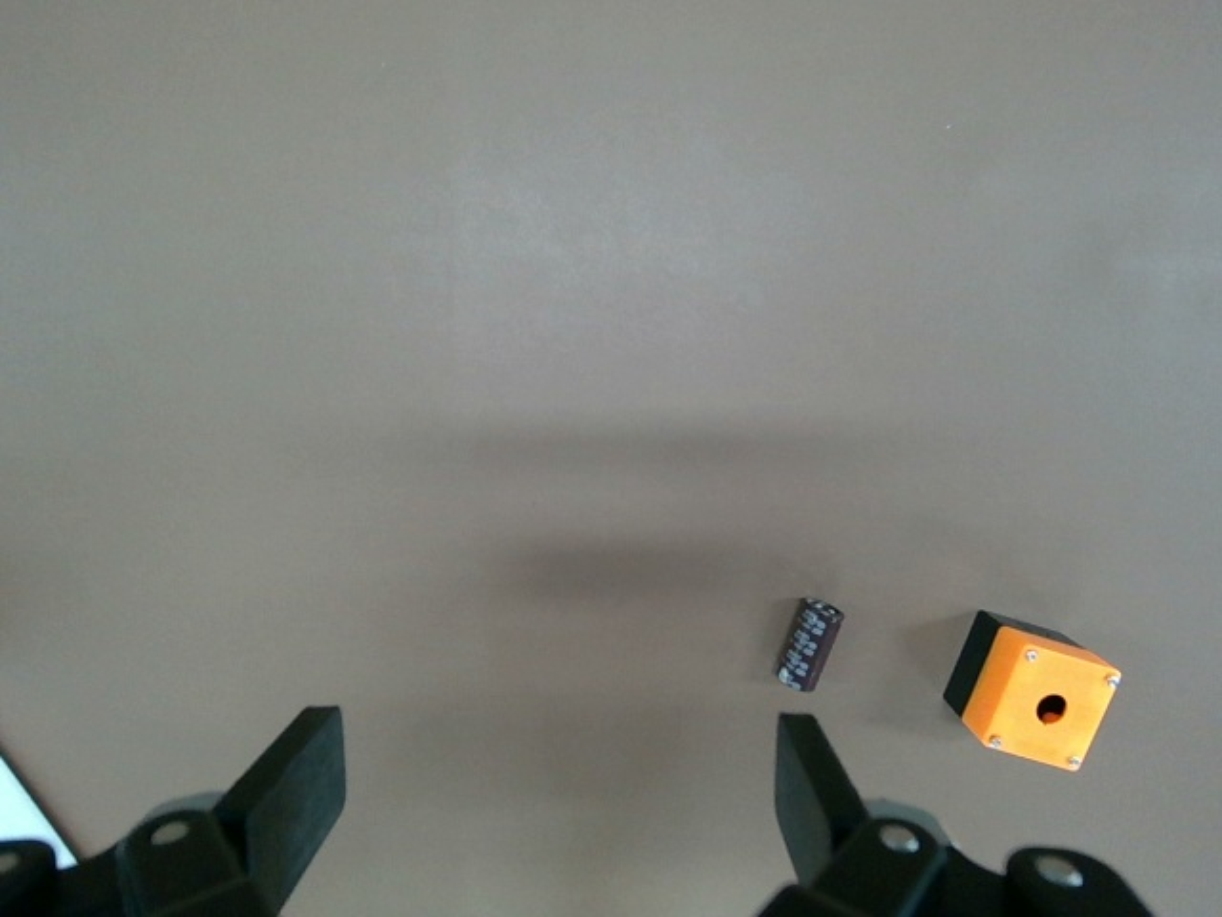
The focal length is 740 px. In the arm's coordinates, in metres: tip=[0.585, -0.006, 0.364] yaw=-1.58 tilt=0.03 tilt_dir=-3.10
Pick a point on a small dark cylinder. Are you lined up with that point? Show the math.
Small dark cylinder: pixel (810, 640)
Going straight down, the gripper lands at: (594, 470)
Offset right in the picture ~ 0.152 m
Offset up in the picture ~ -0.121 m
Picture right, in the arm's axes = (cos(yaw), sin(yaw)) = (cos(-1.58), sin(-1.58)) = (-0.009, -1.000)
Picture up, in the arm's axes = (-sin(yaw), cos(yaw)) = (1.000, -0.009)
Move = offset right * picture right + offset up * picture up = 0.152 * (-0.009, -1.000) + (-0.121) * (1.000, -0.009) = (-0.122, -0.151) m
Goal = tip + move = (0.585, -0.006) + (-0.122, -0.151) = (0.463, -0.157) m
Distance to move = sqrt((-0.122)**2 + (-0.151)**2) = 0.194 m
Lined up (within 0.02 m)? 0.194 >= 0.02, so no
